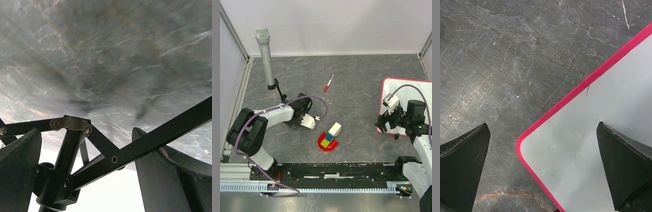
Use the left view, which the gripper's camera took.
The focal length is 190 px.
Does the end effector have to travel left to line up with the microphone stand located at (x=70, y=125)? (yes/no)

yes

